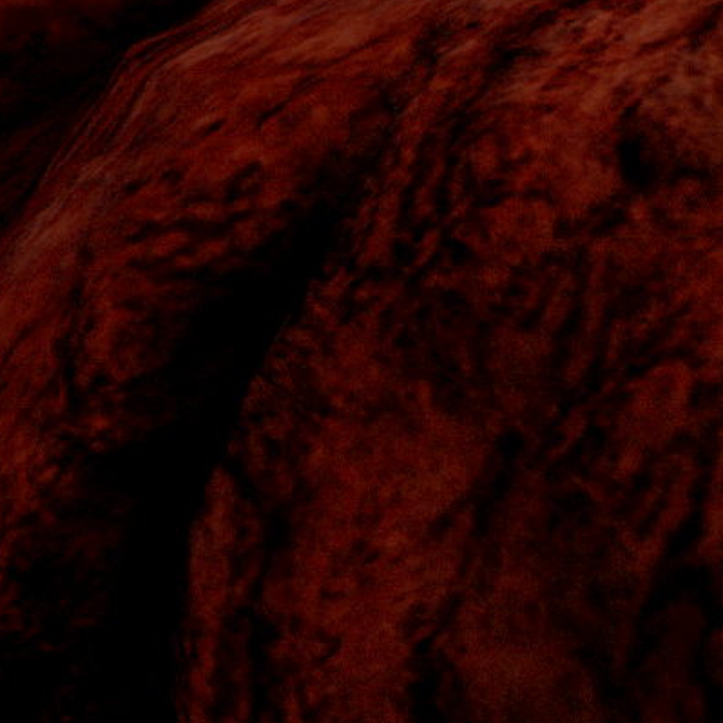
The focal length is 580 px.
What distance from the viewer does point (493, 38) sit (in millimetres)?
2156

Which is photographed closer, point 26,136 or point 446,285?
point 446,285

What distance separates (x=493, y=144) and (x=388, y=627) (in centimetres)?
150

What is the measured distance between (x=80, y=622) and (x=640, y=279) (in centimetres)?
240

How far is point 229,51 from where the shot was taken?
275 centimetres

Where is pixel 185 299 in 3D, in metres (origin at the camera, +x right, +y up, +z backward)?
(-0.62, 0.23, -2.20)

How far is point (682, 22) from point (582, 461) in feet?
5.62

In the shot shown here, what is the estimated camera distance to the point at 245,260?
2.22 m

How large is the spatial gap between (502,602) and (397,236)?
3.70 feet

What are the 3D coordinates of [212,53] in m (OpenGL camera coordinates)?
(-0.69, 1.47, -2.78)

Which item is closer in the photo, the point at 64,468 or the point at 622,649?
the point at 622,649

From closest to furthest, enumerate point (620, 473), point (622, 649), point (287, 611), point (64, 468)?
point (622, 649)
point (620, 473)
point (287, 611)
point (64, 468)

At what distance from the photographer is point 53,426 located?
2223 millimetres

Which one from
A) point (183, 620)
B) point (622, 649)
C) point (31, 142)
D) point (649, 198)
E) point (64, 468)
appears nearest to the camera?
point (622, 649)

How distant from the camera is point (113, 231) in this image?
2340mm

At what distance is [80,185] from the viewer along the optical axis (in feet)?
8.87

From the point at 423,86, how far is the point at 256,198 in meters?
0.78

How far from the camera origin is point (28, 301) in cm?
244

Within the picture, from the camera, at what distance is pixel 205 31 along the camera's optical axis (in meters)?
3.17

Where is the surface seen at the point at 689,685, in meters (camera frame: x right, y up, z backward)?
(0.73, -0.71, -1.25)

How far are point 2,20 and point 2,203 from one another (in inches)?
48.4

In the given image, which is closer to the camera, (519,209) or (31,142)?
(519,209)

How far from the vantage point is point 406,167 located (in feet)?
6.21
